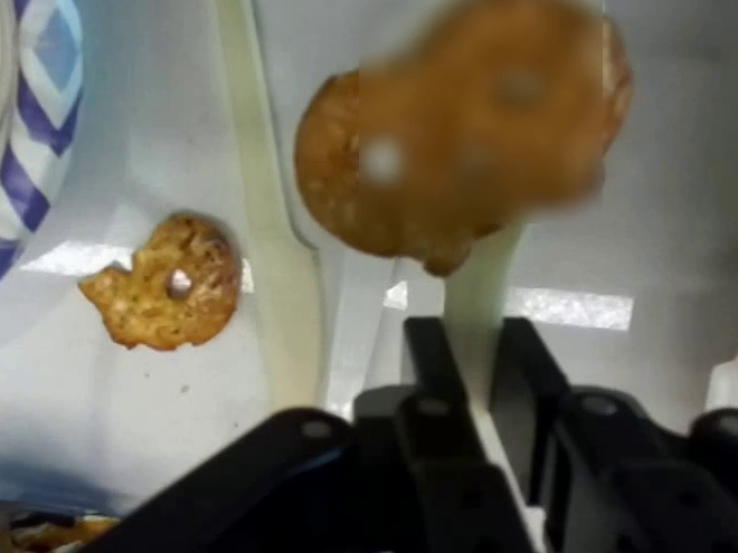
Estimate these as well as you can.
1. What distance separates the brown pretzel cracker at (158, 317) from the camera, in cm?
21.6 cm
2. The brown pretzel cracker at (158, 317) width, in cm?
4.1 cm
